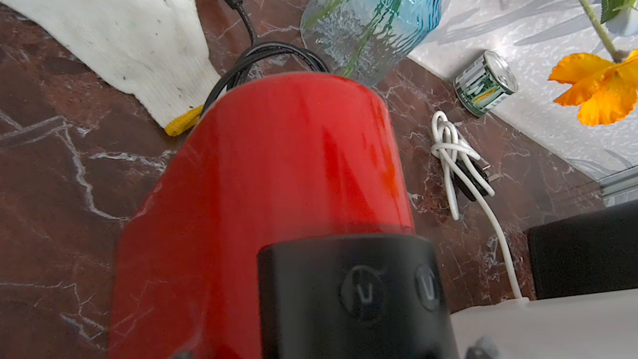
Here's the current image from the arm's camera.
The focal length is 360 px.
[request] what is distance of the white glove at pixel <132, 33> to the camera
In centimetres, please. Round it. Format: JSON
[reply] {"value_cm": 30}
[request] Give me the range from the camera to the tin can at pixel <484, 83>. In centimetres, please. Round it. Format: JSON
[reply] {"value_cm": 54}
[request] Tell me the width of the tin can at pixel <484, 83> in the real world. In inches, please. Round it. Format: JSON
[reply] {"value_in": 4}
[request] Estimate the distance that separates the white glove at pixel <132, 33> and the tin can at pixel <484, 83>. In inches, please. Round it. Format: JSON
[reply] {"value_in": 18}
